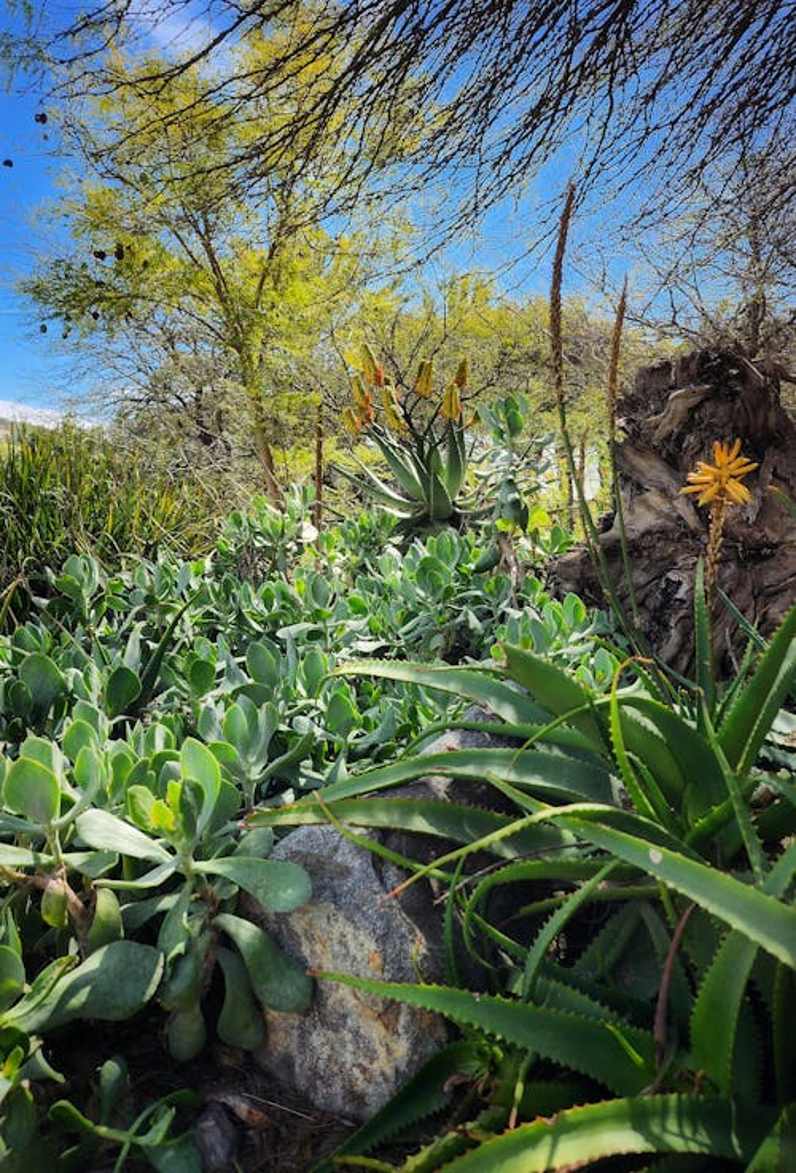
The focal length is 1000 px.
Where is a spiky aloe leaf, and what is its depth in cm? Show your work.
Pixel: (535, 1028)
Edges: (316, 974), (653, 1067)
Span in pixels = √((653 − 316)² + (1067 − 974)²) = 350 px
Physical span ≈ 39.9 cm
Distance from the camera = focal length × physical span / span in pixels = 1000 × 39.9 / 350 = 114.0 cm
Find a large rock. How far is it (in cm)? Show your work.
Pixel: (362, 946)
Edges: (327, 1111), (470, 713)
Span in pixels = √((470 − 327)² + (1111 − 713)²) = 423 px
Physical span ≈ 58.2 cm
Distance from the camera = focal length × physical span / span in pixels = 1000 × 58.2 / 423 = 137.6 cm
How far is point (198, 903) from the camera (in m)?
1.431
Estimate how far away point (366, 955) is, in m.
1.369
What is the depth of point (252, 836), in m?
1.447
